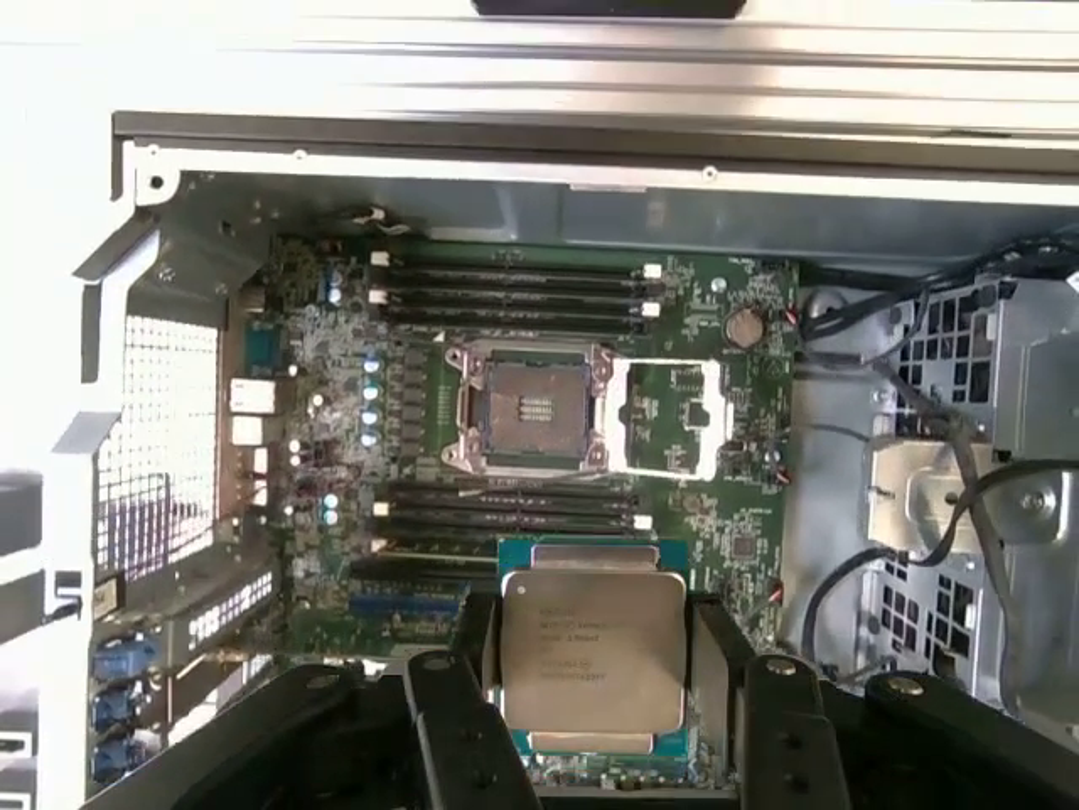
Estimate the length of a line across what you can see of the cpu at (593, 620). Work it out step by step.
Physical size ≈ 4.9 cm
Opposite edges: (592, 753), (595, 543)
Size in the image = √((595 − 592)² + (753 − 543)²) = 210 px
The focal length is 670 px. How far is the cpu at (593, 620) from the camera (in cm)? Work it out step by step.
Distance from the camera = focal length × physical size ÷ size in the image = 670 × 4.9 ÷ 210 = 15.6 cm
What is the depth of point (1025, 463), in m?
0.264
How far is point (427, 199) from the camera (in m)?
0.308
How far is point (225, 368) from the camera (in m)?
0.346
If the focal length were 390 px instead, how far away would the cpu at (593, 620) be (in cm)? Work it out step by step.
Distance from the camera = focal length × physical size ÷ size in the image = 390 × 4.9 ÷ 210 = 9.1 cm
